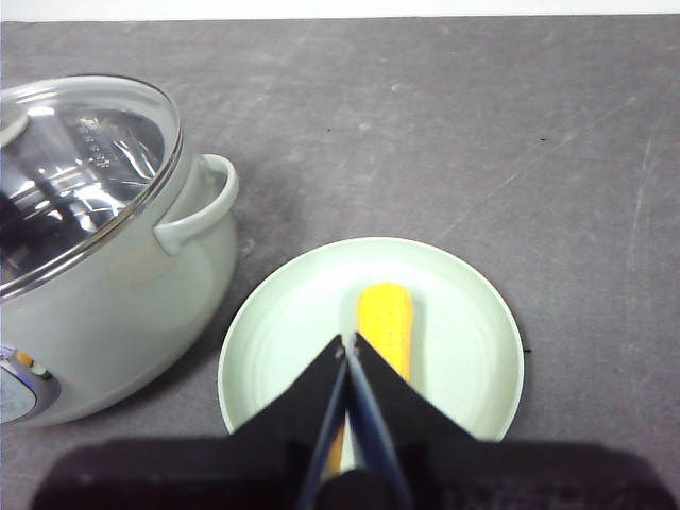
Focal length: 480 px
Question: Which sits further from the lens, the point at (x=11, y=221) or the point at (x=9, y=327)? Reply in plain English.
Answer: The point at (x=11, y=221) is deeper.

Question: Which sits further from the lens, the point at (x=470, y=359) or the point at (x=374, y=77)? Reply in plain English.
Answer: The point at (x=374, y=77) is deeper.

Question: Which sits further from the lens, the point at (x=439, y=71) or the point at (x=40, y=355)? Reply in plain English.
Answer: The point at (x=439, y=71) is deeper.

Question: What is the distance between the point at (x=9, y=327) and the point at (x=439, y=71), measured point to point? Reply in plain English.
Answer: About 0.529 metres, straight-line.

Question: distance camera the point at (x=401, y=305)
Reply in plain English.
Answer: It's roughly 0.326 metres from the lens.

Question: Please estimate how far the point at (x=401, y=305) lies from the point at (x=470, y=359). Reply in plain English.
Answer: Roughly 0.061 metres in a straight line.

